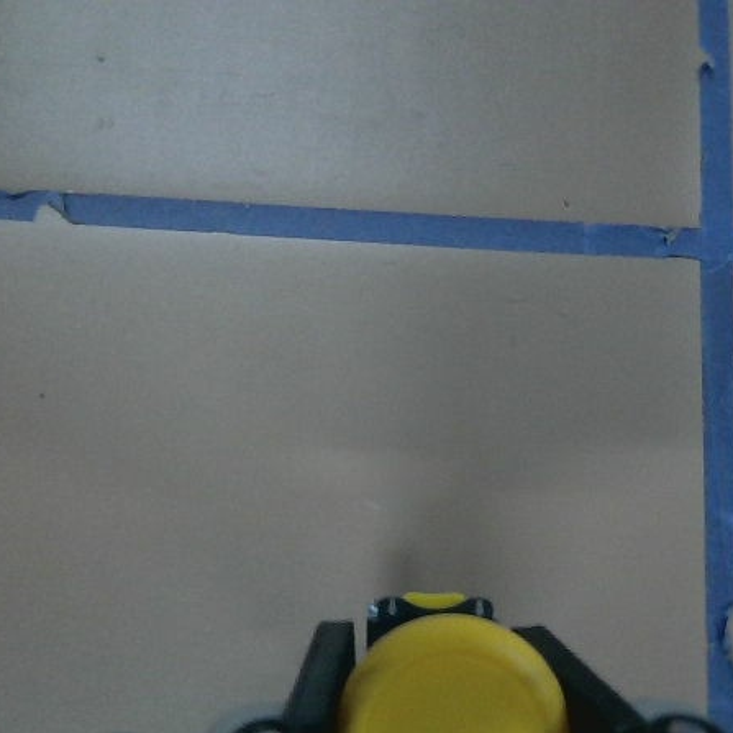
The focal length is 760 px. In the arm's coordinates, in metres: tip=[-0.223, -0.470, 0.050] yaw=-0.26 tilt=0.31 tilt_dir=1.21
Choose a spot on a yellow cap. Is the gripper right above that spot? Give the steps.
Yellow cap: pixel (451, 705)
Going straight down, the gripper lands at: (433, 668)
Gap right in the picture ≈ 0.001 m
Gap up in the picture ≈ -0.003 m
Picture right, in the arm's axes = (cos(yaw), sin(yaw)) = (cos(-0.26), sin(-0.26)) = (0.966, -0.257)
Picture up, in the arm's axes = (-sin(yaw), cos(yaw)) = (0.257, 0.966)
Move = gap right · picture right + gap up · picture up = 0.001 · (0.966, -0.257) + (-0.003) · (0.257, 0.966) = (0.000, -0.003) m
New position = tip + move = (-0.223, -0.470) + (0.000, -0.003) = (-0.223, -0.473) m
Length of the move = √(0.000² + (-0.003)²) = 0.003 m
Lined up (within 0.02 m)? 0.003 < 0.02, so yes
